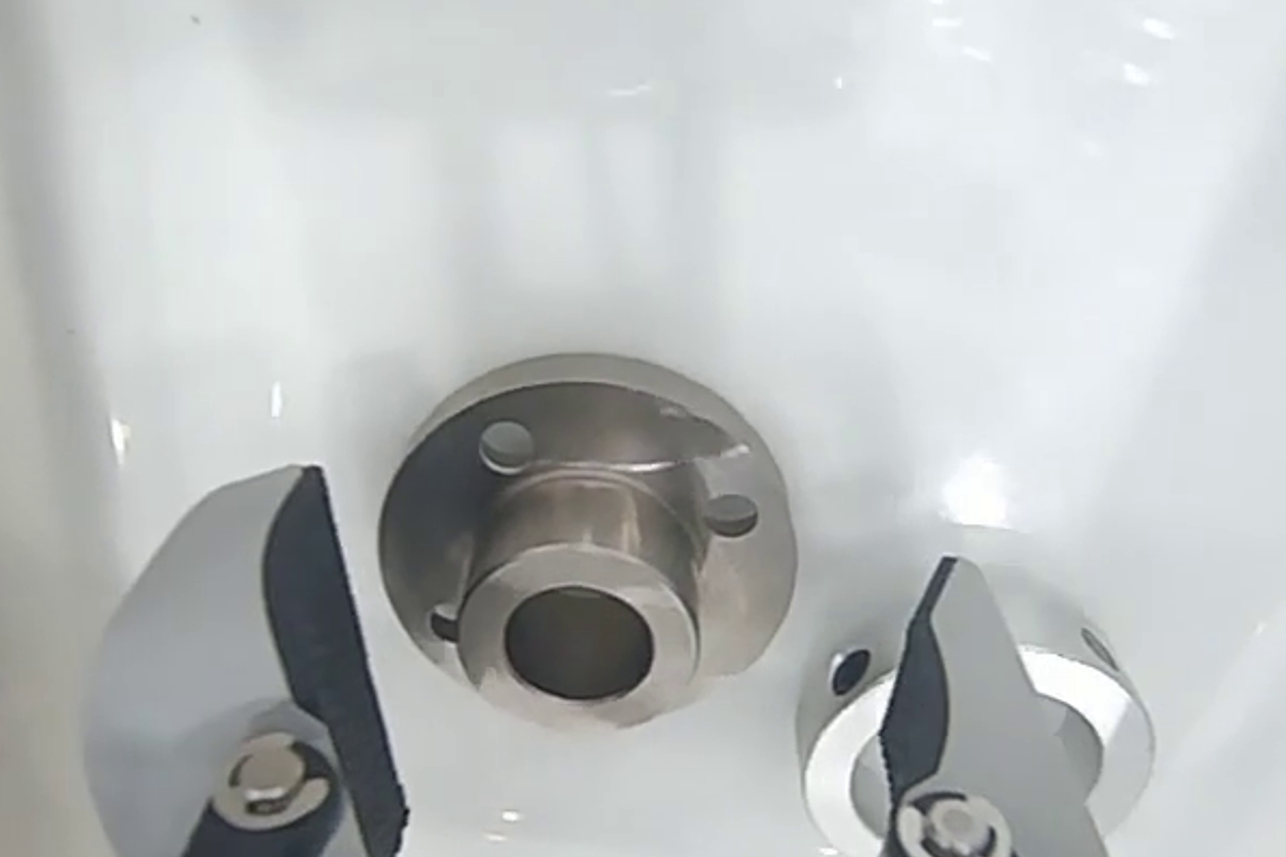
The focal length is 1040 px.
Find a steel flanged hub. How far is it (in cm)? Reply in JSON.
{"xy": [587, 568], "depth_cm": 11.8}
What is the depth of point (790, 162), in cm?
11.5
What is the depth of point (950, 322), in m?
0.125
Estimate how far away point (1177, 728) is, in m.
0.163
